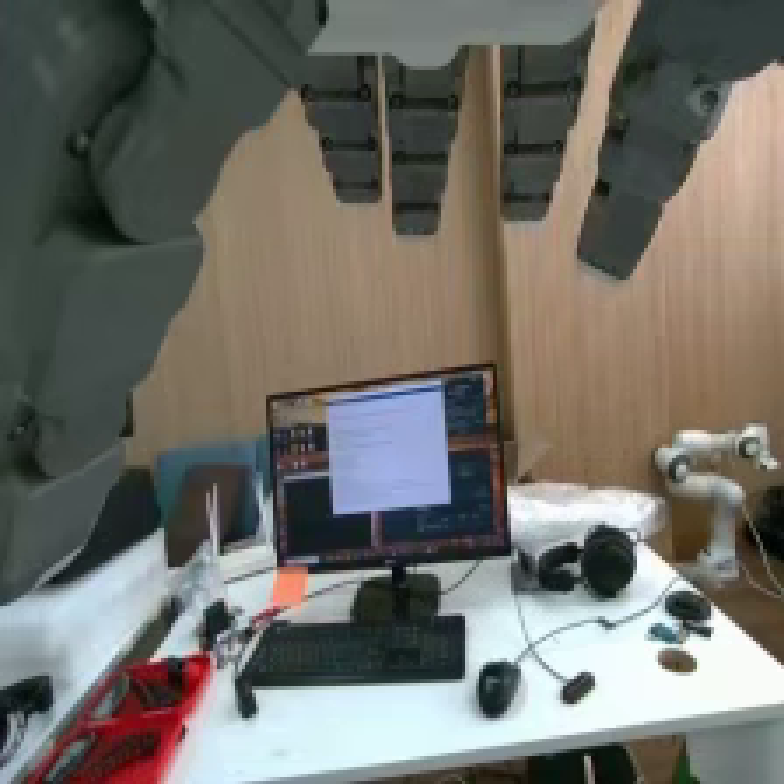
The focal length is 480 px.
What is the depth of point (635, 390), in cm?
260.0
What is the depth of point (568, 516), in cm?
111.1
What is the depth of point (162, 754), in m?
0.767
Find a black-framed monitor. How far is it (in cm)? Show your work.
Location: (390, 470)
Endpoints: (273, 494), (503, 477)
Apparent size = √((503 - 273)² + (494 - 477)²) = 231 px
Physical size ≈ 53.0 cm
Depth = focal length · physical size / apparent size = 480 · 53.0 / 231 = 110.1 cm
